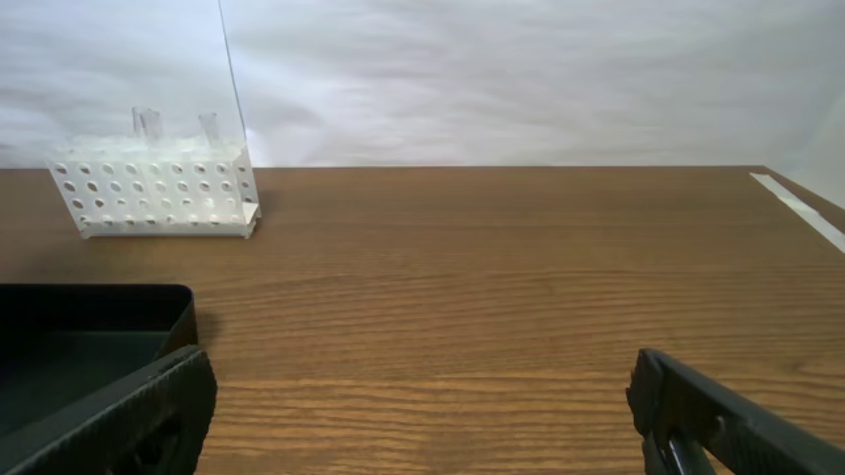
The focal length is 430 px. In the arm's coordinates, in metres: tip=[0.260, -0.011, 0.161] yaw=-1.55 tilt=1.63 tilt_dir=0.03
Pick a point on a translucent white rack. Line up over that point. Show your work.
Translucent white rack: pixel (148, 185)
Where the gripper would land: below the image
Gap right in the image: about -0.291 m
Gap up in the image: about 0.301 m
Image right, in the arm's axes = (cos(yaw), sin(yaw)) = (cos(-1.55), sin(-1.55)) = (0.021, -1.000)
Image up, in the arm's axes = (-sin(yaw), cos(yaw)) = (1.000, 0.021)
Move = gap right * image right + gap up * image up = -0.291 * (0.021, -1.000) + 0.301 * (1.000, 0.021) = (0.295, 0.297) m
Target = tip + move = (0.260, -0.011) + (0.295, 0.297) = (0.555, 0.286) m
Length of the move = sqrt(0.295^2 + 0.297^2) = 0.419 m
Lined up before the move (within 0.02 m)? 0.419 >= 0.02, so no
